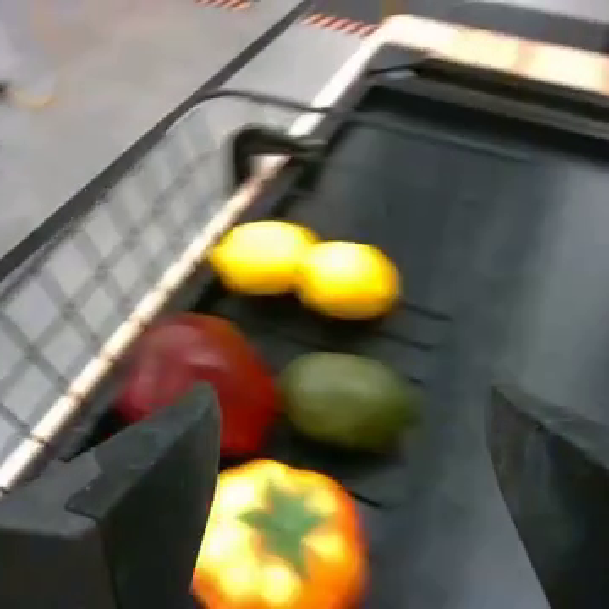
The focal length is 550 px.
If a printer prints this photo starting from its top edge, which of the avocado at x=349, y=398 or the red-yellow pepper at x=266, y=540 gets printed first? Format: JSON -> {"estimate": "the avocado"}
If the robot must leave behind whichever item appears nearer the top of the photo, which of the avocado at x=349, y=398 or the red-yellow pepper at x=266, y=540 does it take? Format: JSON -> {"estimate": "the red-yellow pepper"}
